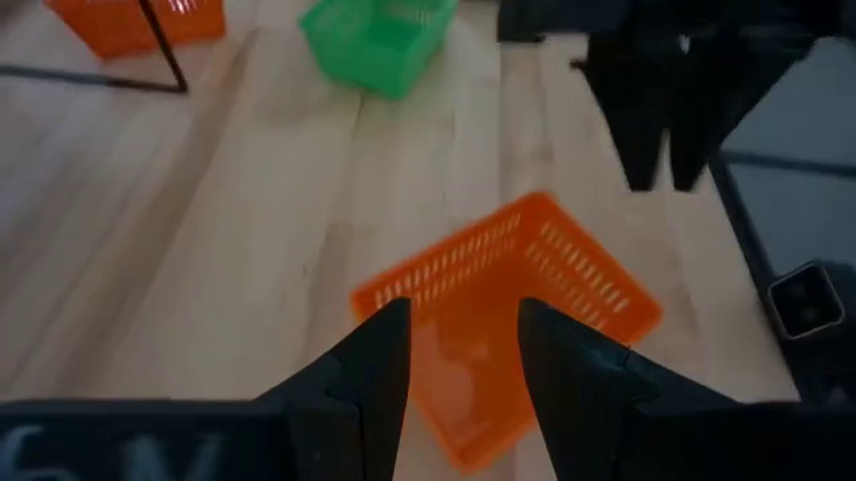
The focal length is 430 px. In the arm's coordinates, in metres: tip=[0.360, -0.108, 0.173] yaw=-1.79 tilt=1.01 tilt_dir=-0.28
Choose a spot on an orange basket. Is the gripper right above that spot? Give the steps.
Orange basket: at (524, 254)
Spot straight below the gripper: (419, 466)
Gap right in the picture ≈ 0.075 m
Gap up in the picture ≈ 0.140 m
Picture right, in the arm's axes = (cos(yaw), sin(yaw)) = (cos(-1.79), sin(-1.79)) = (-0.217, -0.976)
Picture up, in the arm's axes = (-sin(yaw), cos(yaw)) = (0.976, -0.217)
Move = gap right × picture right + gap up × picture up = 0.075 × (-0.217, -0.976) + 0.140 × (0.976, -0.217) = (0.120, -0.104) m
New position = tip + move = (0.360, -0.108) + (0.120, -0.104) = (0.480, -0.212) m
Length of the move = √(0.120² + (-0.104)²) = 0.159 m
Lined up (within 0.02 m)? 0.159 ≥ 0.02, so no
